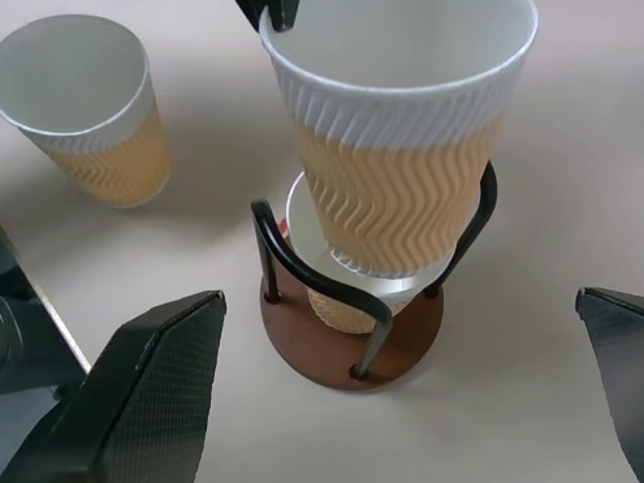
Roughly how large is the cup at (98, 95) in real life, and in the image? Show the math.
Real size ≈ 7.1 cm
Edges: (47, 153), (142, 47)
Size in the image = √((142 - 47)² + (153 - 47)²) = 142 px
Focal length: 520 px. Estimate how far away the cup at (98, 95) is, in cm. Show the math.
Depth = focal length · real size / size in the image = 520 · 7.1 / 142 = 26.0 cm
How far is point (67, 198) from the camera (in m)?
0.311
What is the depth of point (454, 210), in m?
0.166
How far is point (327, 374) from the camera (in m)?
0.279
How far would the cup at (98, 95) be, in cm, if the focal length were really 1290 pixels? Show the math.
Depth = focal length · real size / size in the image = 1290 · 7.1 / 142 = 64.5 cm
